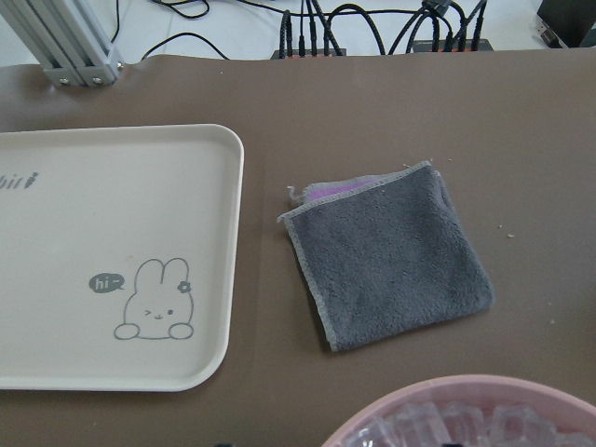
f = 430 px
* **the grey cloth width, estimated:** 0.12 m
